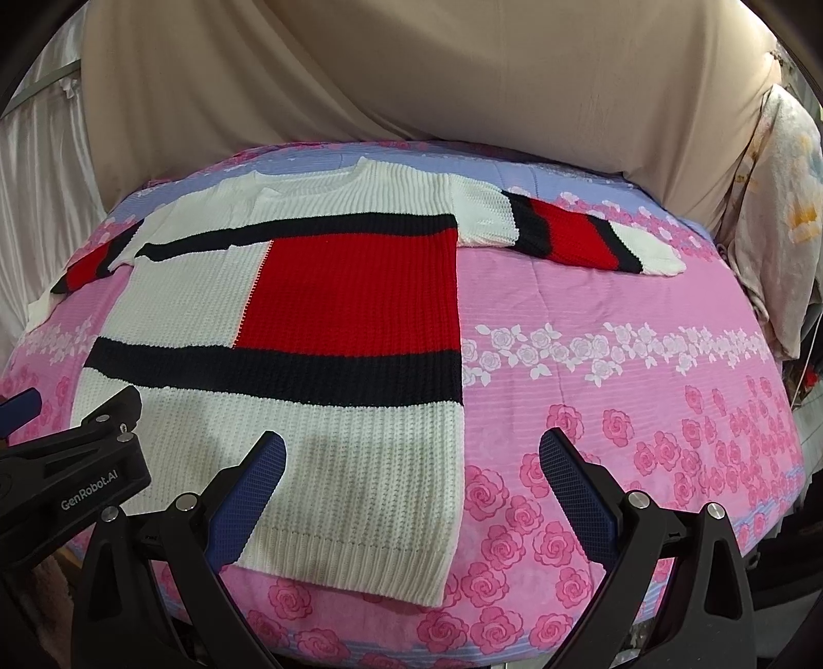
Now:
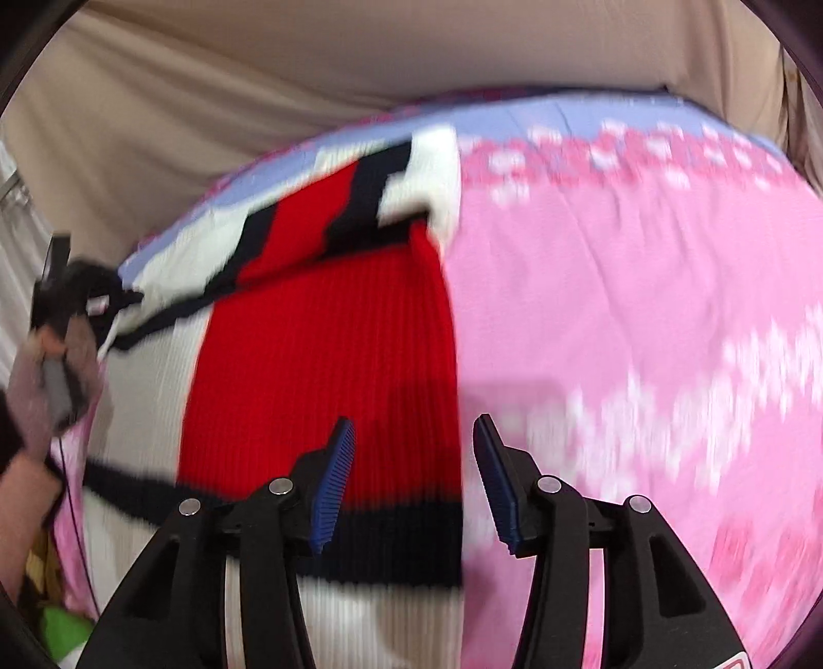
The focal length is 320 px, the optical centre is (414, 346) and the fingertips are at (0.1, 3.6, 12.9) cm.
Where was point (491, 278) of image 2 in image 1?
[474, 267]
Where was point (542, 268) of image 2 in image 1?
[503, 267]
